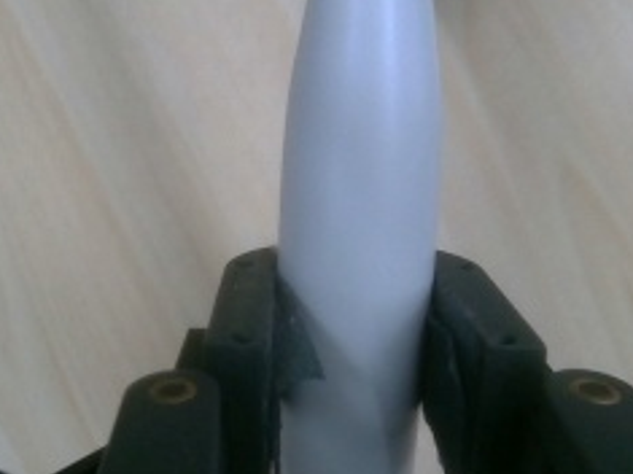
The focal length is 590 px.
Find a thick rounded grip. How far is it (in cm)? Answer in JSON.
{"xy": [359, 203], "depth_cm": 8.1}
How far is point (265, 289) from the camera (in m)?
0.087
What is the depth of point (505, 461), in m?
0.075
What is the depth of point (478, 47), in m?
0.212
